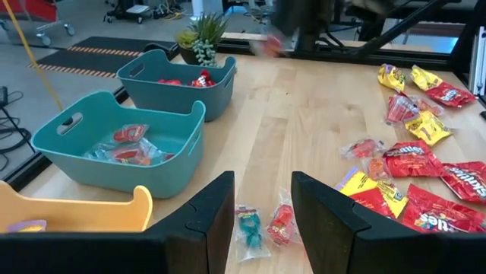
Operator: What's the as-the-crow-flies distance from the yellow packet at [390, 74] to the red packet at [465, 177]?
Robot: 11.3 inches
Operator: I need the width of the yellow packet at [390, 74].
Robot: 2.3 inches
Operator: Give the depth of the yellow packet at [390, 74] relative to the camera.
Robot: 21.3 inches
